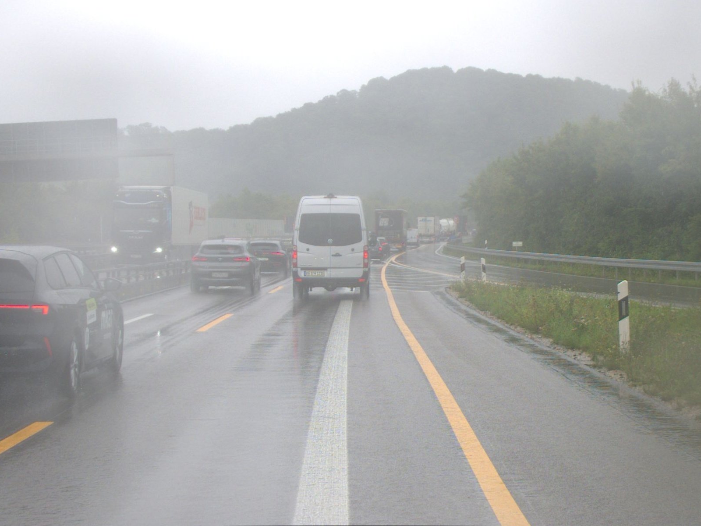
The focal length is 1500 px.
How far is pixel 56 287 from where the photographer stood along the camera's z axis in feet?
42.1

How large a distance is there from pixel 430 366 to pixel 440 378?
1.82 metres

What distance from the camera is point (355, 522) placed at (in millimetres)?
8124

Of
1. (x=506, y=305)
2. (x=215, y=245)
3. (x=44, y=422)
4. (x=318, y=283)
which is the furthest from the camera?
(x=215, y=245)

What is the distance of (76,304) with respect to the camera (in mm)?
12840

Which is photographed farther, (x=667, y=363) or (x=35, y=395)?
(x=667, y=363)

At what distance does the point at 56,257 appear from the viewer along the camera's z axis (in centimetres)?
1276

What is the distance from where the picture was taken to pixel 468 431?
463 inches

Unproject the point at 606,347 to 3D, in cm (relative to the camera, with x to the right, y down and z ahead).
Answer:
(350, 114, 2051)

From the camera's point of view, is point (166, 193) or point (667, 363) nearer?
point (667, 363)

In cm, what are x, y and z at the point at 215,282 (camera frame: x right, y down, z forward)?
(-377, 55, 4192)

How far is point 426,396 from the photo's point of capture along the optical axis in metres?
14.5

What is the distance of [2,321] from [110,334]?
35.7 inches

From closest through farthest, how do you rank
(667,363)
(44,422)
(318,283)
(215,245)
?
(44,422) < (667,363) < (318,283) < (215,245)

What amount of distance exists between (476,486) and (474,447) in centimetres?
178

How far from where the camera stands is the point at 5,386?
41.8 ft

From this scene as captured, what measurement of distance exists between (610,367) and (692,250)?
4598cm

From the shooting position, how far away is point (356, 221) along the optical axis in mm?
37251

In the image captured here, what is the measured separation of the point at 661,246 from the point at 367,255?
3242cm

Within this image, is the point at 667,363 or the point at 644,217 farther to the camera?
the point at 644,217

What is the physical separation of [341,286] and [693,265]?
63.3 ft

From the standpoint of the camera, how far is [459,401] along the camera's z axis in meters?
14.0

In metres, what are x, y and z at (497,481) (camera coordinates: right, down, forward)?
(0.92, 1.36, 9.43)
